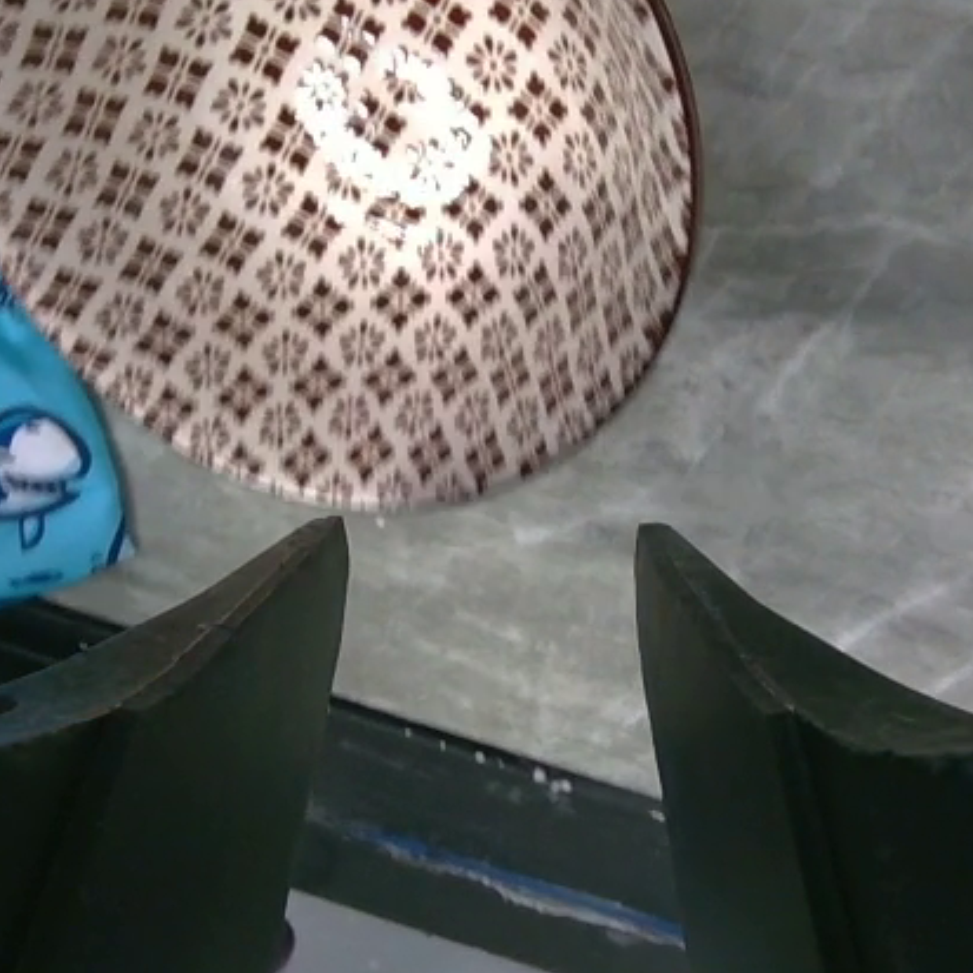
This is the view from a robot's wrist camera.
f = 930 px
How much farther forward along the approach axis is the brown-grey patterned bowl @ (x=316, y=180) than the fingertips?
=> Looks like 76 millimetres.
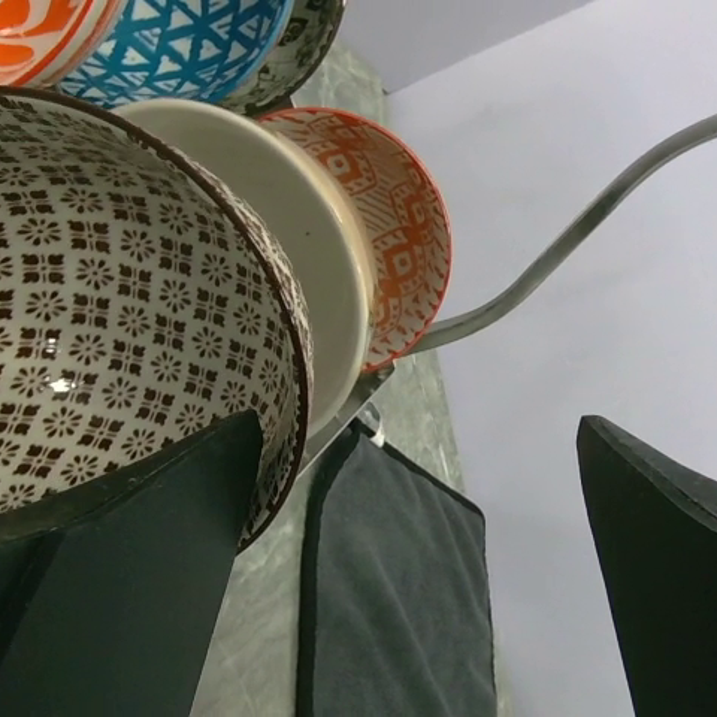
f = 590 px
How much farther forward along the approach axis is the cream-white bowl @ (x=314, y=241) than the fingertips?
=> Looks like 55 millimetres.
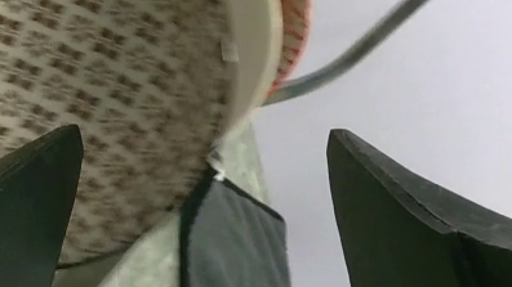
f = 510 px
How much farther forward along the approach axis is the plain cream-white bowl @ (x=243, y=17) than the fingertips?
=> Looks like 60 millimetres.
